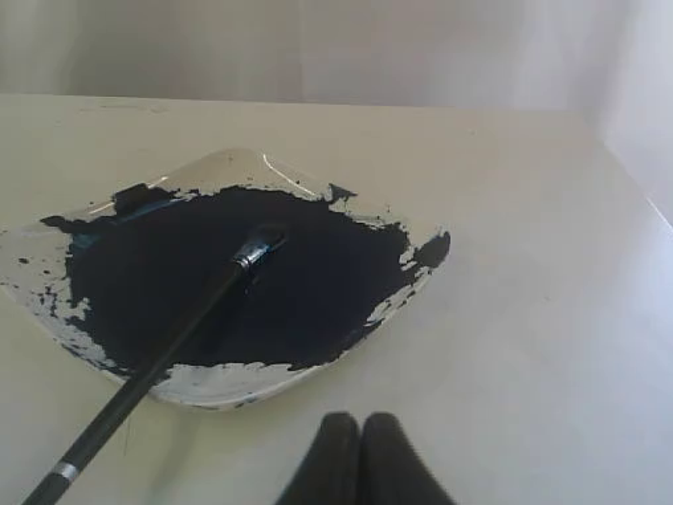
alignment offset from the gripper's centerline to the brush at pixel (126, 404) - Left by 10.1 centimetres, down by 8.0 centimetres.
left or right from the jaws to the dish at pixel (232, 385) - Left.
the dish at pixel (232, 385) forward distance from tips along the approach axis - 20.5 centimetres.
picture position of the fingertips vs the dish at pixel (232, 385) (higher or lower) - Lower.
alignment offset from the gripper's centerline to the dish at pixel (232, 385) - Left by 6.0 centimetres, down by 9.4 centimetres.
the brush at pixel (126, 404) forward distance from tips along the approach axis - 16.2 centimetres.
